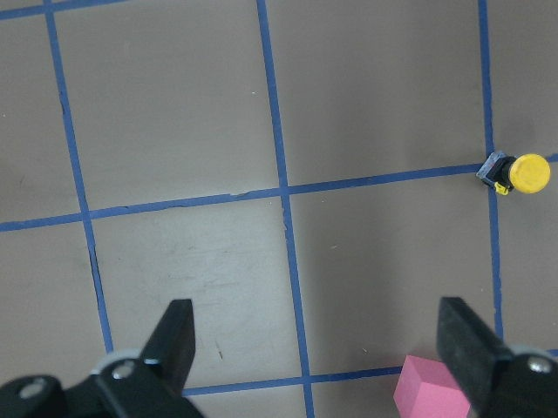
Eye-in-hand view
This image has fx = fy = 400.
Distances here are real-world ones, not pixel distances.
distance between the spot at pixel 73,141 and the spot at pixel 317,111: 28.6 centimeters
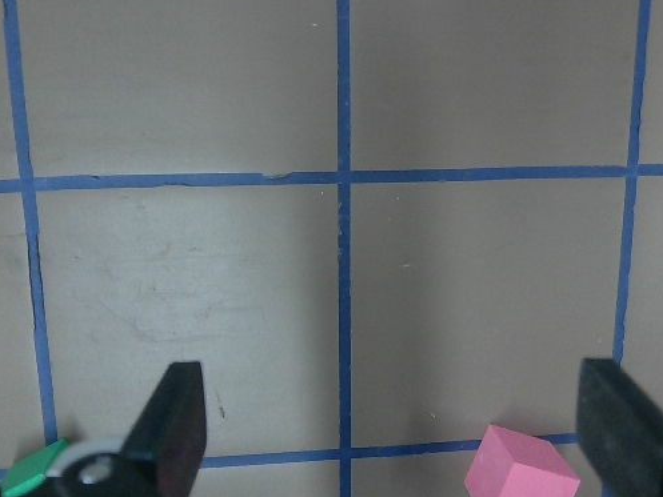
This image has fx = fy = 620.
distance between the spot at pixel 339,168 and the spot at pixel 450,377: 20.0 centimeters
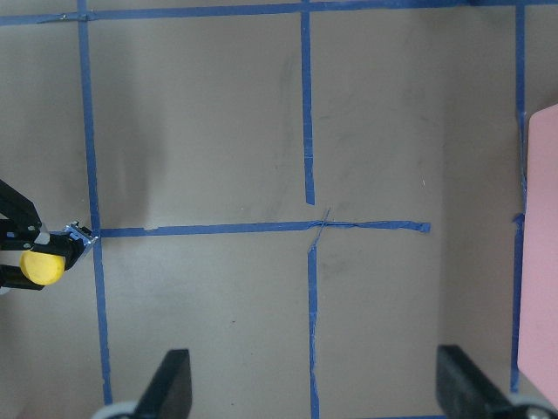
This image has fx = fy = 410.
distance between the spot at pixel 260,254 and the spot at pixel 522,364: 32.9 centimeters
